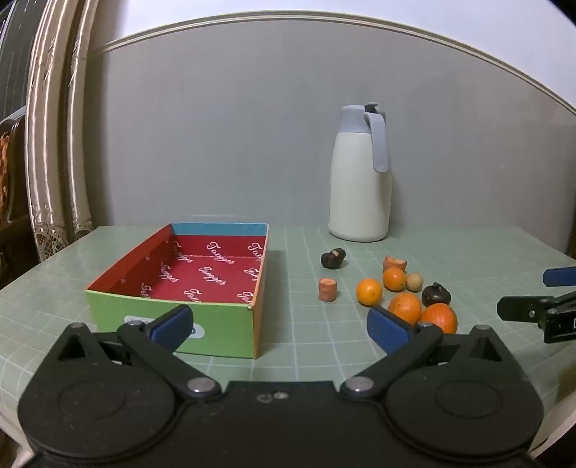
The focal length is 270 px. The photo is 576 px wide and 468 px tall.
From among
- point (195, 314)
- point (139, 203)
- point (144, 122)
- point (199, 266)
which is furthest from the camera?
point (139, 203)

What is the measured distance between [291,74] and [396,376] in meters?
0.656

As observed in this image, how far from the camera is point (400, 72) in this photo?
53.3 centimetres

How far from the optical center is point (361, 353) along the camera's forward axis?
227mm

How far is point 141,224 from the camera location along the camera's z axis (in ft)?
2.192

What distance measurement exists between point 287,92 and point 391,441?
65.9 centimetres

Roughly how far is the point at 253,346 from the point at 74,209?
65.2 cm

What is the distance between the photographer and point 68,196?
542mm

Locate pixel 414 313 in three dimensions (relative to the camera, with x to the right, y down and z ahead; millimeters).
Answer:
(131, 68, 238)

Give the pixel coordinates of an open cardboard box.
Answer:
(138,307)

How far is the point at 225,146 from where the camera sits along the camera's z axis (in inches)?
23.84

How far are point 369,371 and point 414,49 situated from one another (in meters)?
0.780

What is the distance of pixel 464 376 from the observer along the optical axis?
54mm

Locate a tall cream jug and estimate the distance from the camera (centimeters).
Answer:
(359, 176), 46.6 centimeters

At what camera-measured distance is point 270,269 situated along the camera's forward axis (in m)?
0.404

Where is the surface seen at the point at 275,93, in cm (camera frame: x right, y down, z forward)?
(-1.7, -35.7, 56.4)

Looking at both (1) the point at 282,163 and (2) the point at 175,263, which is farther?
(1) the point at 282,163

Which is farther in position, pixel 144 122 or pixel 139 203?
pixel 139 203

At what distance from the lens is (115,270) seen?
0.847 feet
